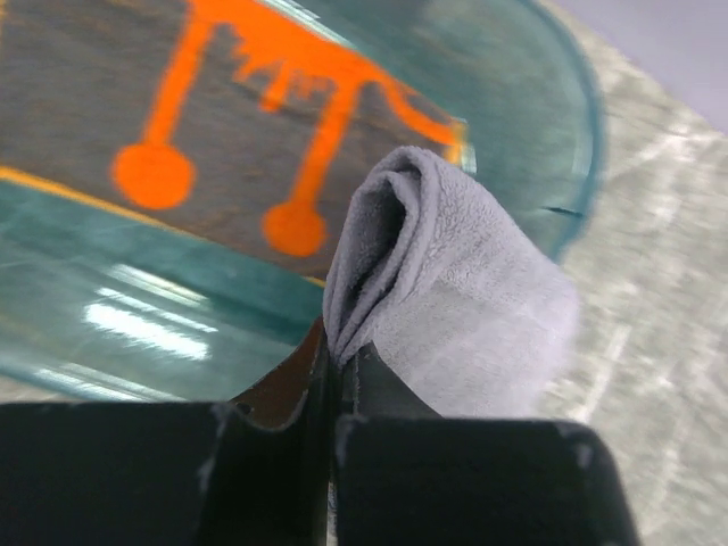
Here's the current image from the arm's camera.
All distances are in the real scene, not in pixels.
measured distance the spot at pixel (109, 510) to the spot at pixel (27, 183): 0.282 metres
the spot at pixel (570, 377) to the spot at pixel (579, 390) dist: 0.017 metres
the spot at pixel (27, 183) minus the spot at pixel (109, 510) depth: 0.215 metres
the spot at pixel (705, 337) vs the spot at pixel (203, 187) closest: the spot at pixel (203, 187)
